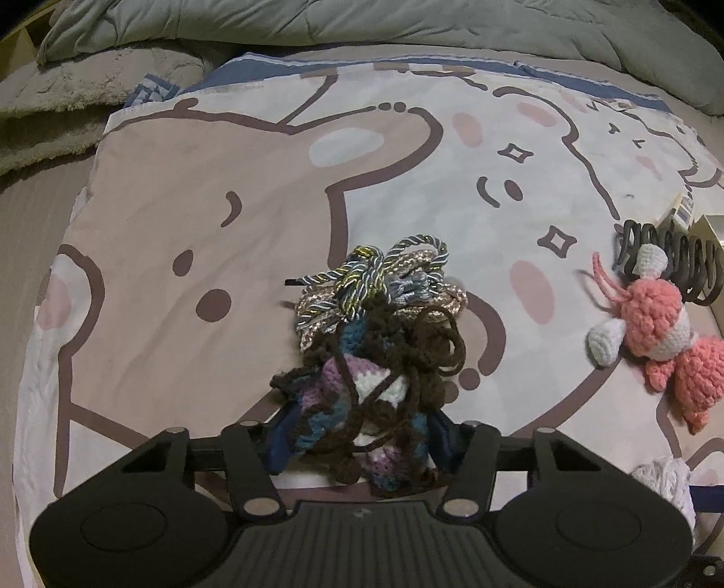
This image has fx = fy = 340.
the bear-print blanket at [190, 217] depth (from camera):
234 mm
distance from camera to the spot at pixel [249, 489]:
67 mm
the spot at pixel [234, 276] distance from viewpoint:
214 mm
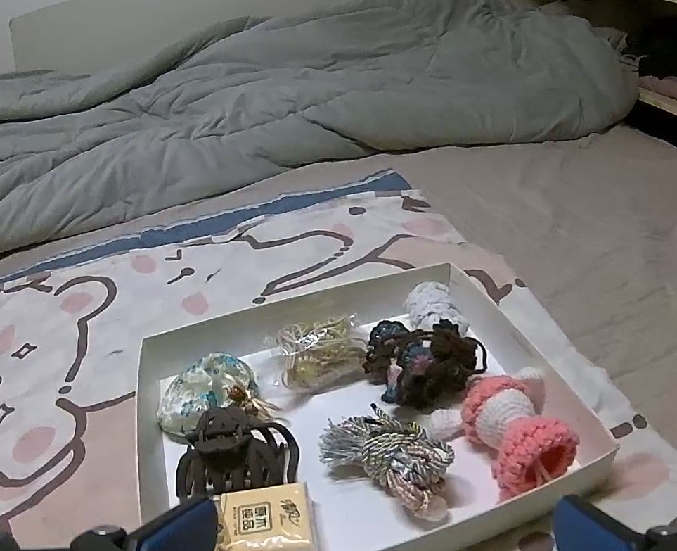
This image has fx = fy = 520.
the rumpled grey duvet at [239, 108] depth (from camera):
909 mm
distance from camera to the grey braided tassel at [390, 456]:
340 mm
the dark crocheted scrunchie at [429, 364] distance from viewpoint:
398 mm
